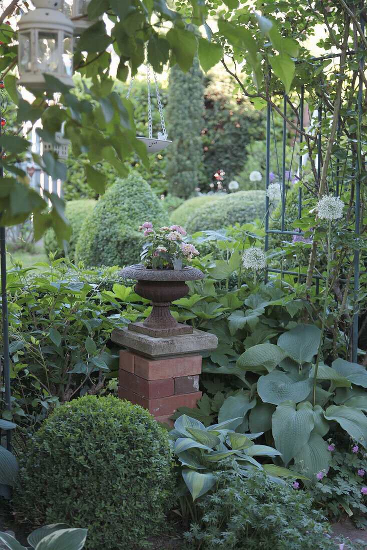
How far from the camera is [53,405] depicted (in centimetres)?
224

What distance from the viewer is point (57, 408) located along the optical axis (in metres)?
1.92

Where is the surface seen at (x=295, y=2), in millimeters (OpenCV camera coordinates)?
(555, -1359, 2529)

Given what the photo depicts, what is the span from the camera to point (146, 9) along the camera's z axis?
1.04 meters

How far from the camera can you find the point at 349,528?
6.63ft

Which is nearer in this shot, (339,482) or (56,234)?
(56,234)

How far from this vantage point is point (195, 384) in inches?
99.2

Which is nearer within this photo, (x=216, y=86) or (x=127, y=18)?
(x=127, y=18)

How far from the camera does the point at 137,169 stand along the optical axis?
8.17 metres

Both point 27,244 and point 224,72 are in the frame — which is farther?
point 224,72

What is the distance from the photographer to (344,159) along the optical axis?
2697mm

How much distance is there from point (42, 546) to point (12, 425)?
48cm

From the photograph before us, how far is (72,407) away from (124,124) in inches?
50.8

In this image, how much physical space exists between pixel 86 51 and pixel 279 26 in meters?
1.98

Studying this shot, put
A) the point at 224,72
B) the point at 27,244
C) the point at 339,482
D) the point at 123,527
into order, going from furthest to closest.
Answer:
the point at 224,72, the point at 27,244, the point at 339,482, the point at 123,527

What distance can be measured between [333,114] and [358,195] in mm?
417

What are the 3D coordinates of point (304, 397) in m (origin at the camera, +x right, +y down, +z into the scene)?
(0.55, 0.56, 2.32)

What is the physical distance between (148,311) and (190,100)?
7.36 metres

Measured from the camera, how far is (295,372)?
2.52 metres

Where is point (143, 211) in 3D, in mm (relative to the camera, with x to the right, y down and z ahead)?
(-406, -647, 5156)

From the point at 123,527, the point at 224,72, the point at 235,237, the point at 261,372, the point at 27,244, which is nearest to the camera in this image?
the point at 123,527

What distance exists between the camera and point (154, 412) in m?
2.40

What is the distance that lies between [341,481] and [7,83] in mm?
1924
